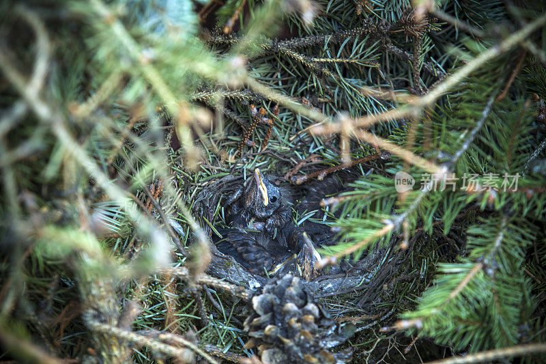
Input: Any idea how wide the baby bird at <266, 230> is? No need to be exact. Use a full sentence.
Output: For the baby bird at <266, 230>, the width is 2in.
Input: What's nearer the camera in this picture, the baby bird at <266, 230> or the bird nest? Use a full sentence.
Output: Between the baby bird at <266, 230> and the bird nest, the lens is nearest to the bird nest.
